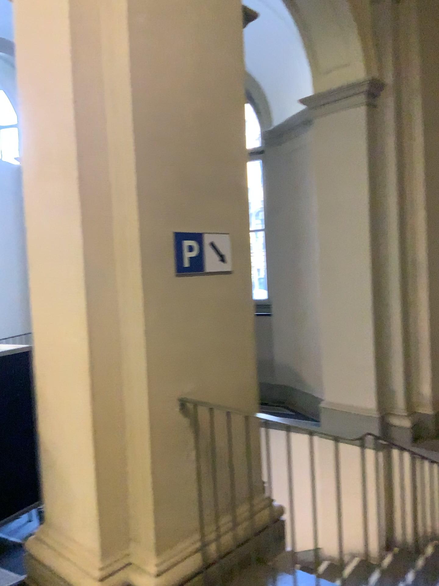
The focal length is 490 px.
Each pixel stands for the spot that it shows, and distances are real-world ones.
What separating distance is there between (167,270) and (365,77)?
2.97 m

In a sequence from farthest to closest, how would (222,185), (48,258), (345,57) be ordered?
(345,57) → (222,185) → (48,258)

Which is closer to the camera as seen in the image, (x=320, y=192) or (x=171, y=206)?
(x=171, y=206)

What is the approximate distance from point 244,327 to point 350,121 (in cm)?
254

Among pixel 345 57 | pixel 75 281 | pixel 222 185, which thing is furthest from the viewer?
pixel 345 57

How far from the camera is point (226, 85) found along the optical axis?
8.98ft

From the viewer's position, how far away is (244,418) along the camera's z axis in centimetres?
283

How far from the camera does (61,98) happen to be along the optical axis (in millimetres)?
2240

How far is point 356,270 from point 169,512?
2.87m

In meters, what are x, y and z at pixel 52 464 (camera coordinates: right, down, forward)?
(-0.85, 0.91, 2.49)

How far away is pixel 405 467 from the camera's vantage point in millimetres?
4305

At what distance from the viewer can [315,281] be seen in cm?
472

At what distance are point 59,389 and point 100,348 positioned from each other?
30 cm

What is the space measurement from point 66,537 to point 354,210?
11.3 ft

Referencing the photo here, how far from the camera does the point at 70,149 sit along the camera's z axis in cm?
222

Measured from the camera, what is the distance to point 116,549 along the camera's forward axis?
7.71 ft

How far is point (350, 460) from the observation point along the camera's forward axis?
4.52m

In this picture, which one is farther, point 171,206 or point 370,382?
point 370,382

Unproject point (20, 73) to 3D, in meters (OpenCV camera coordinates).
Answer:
(-1.01, -1.09, 2.49)

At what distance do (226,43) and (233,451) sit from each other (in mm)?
2300

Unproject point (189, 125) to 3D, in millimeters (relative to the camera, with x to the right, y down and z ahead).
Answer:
(-150, -836, 2535)

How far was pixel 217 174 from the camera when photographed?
268cm

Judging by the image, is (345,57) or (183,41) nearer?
(183,41)
